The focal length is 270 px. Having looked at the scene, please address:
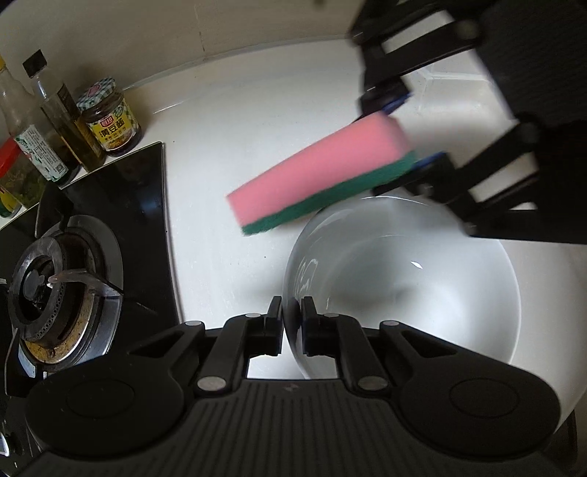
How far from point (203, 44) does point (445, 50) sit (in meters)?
0.36

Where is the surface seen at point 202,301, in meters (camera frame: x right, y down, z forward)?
(-0.077, 0.052, 0.218)

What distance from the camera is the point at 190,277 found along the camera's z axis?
229 millimetres

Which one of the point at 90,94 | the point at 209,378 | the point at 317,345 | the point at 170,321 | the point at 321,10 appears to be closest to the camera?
the point at 209,378

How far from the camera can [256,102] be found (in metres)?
0.35

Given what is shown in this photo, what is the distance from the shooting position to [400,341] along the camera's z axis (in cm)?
7.9

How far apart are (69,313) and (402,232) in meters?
0.29

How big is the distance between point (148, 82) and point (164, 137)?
0.10m

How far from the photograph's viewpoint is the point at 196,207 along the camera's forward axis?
265 millimetres

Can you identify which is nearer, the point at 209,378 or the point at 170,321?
the point at 209,378

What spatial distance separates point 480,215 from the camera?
10.1 centimetres

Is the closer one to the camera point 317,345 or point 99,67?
point 317,345

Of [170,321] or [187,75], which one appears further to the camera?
[187,75]

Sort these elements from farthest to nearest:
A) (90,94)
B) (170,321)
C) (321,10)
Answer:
(321,10)
(90,94)
(170,321)

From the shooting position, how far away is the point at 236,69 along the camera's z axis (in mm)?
348

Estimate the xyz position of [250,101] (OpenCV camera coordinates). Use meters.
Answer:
(-0.061, -0.194, 0.347)

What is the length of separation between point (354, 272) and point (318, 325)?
10.0cm

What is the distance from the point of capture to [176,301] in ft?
0.71

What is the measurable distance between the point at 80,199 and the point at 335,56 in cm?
43.5

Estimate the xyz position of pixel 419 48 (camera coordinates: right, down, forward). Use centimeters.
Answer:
(4.8, -7.3, 7.7)

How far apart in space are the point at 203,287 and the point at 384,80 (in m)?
0.20

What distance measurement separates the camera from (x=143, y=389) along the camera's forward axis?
5.2 centimetres

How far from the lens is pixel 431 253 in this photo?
18.4 centimetres
